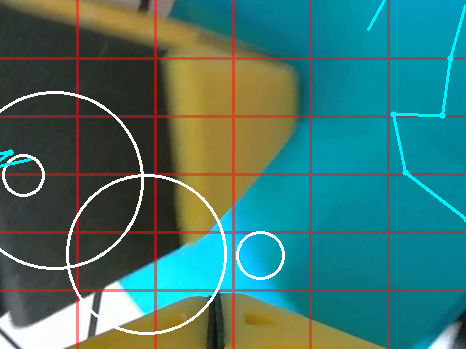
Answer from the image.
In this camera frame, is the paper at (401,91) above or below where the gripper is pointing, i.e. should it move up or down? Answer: Up
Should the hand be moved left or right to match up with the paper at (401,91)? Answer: Right
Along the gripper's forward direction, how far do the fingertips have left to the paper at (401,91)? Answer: Roughly 22 mm
